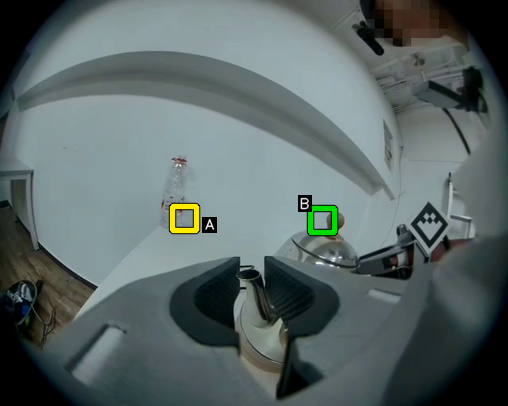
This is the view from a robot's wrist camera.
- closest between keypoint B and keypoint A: keypoint A
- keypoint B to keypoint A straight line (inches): 33.1
